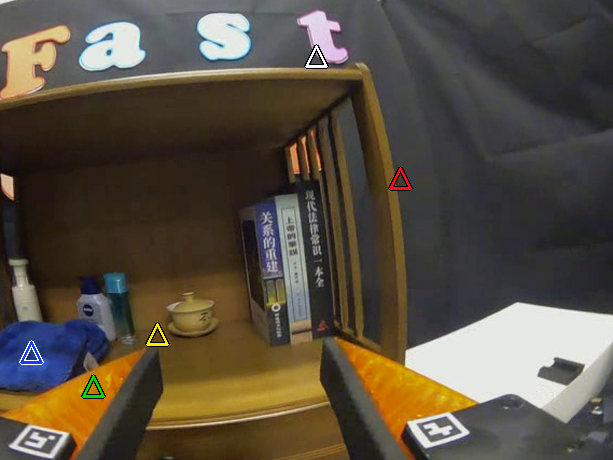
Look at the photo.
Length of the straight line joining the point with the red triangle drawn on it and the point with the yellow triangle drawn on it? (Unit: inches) Approximately 41.0 in.
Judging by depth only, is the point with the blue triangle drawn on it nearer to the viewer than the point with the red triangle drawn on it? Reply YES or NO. YES
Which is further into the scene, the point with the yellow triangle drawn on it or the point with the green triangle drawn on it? The point with the yellow triangle drawn on it is more distant.
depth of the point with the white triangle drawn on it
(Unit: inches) 48.1 in.
